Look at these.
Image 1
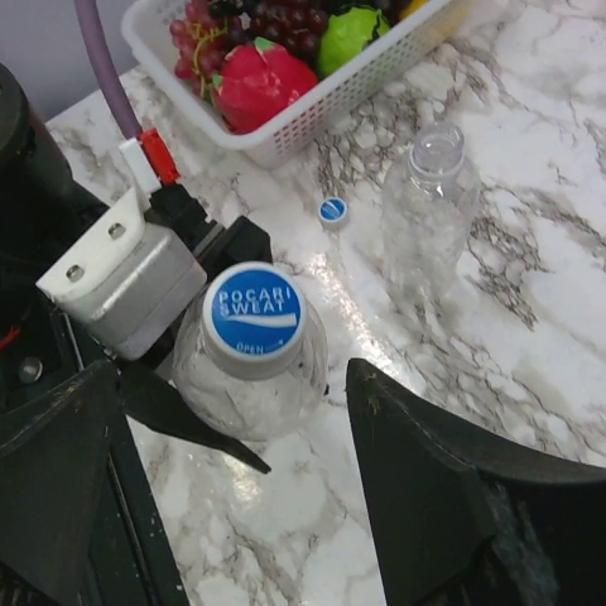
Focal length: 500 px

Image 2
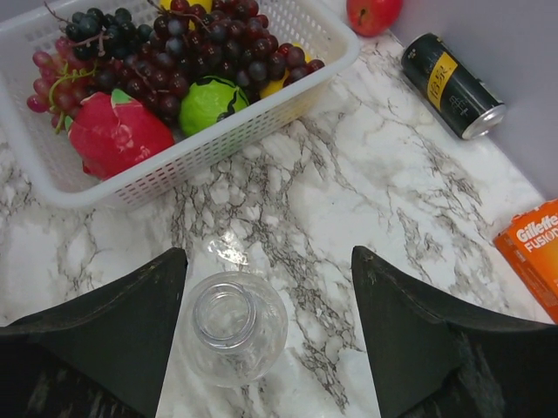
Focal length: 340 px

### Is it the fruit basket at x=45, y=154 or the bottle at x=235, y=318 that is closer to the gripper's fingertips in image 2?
bottle

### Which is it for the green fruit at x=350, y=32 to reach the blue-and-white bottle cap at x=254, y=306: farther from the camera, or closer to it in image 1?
closer

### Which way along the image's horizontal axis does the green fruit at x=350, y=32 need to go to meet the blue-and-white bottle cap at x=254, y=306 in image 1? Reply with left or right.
left

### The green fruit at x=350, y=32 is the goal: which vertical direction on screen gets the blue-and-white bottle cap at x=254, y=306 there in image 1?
up

